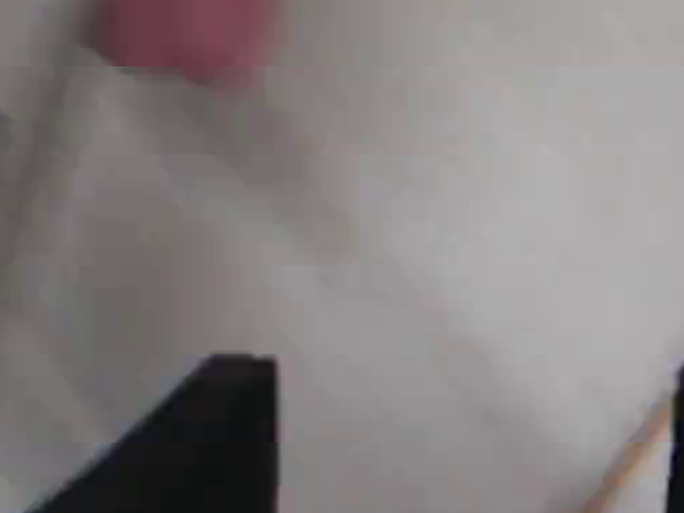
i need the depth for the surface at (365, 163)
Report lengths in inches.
11.5

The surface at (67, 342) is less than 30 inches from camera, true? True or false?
True

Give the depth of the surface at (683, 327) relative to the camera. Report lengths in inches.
11.0

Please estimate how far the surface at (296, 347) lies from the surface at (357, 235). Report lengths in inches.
1.2

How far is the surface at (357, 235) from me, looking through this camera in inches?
11.4

